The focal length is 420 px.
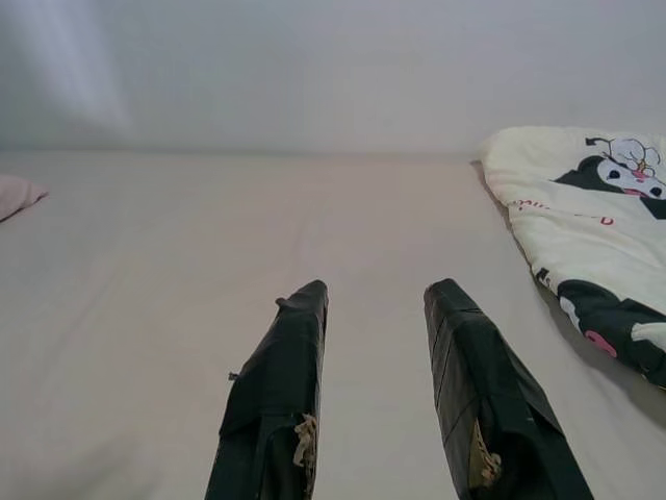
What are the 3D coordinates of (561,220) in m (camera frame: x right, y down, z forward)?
(0.350, -0.037, 0.648)

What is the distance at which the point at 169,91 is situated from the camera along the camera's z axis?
92.1 cm

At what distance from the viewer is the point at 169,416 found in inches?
18.26

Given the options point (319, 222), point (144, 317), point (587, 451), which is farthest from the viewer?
point (319, 222)

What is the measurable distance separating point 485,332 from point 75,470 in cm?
49.5

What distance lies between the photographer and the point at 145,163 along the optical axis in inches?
37.13

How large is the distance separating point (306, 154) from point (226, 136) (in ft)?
0.620

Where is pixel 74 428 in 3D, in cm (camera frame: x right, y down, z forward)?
(-27.9, 19.9, 45.7)

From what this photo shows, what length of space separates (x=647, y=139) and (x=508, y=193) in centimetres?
30.9

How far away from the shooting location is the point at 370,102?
2.869 ft

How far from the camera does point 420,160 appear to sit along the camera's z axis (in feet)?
2.975

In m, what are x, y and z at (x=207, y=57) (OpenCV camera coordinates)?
(-0.257, -0.384, 0.871)

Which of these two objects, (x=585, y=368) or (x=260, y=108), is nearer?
(x=585, y=368)

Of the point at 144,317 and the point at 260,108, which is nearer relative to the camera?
the point at 144,317

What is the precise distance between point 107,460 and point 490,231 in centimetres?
61.3

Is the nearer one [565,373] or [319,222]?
[565,373]

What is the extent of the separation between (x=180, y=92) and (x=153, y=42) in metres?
0.106

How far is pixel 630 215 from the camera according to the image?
648 millimetres

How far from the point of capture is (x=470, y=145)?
2.948ft

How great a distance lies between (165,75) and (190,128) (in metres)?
0.119

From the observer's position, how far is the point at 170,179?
0.880 m

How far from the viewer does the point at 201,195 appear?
2.728ft

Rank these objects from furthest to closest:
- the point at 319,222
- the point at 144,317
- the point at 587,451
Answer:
the point at 319,222 > the point at 144,317 > the point at 587,451
